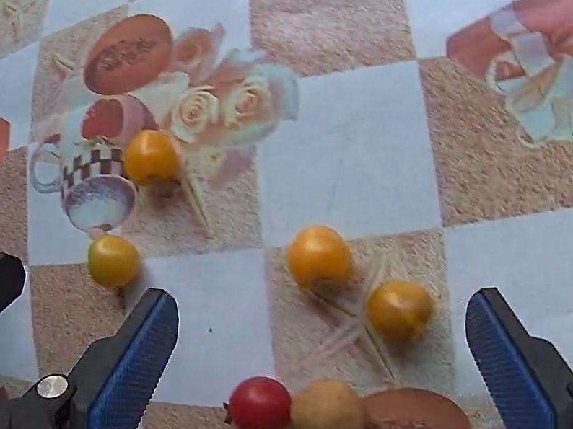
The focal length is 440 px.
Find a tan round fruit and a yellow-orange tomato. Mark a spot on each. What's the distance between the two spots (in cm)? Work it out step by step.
Tan round fruit: pixel (329, 417), depth ≈ 12.9 cm
Yellow-orange tomato: pixel (397, 306), depth ≈ 13.4 cm
Difference across the image ≈ 4.3 cm
Depth difference = 13.4 - 12.9 = 0.5 cm
Distance = √(difference across the image² + depth difference²) = √(4.3² + 0.5²) = 4.3 cm
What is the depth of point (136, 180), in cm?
16.7
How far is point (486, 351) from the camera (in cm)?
9.7
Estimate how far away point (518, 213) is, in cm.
14.6
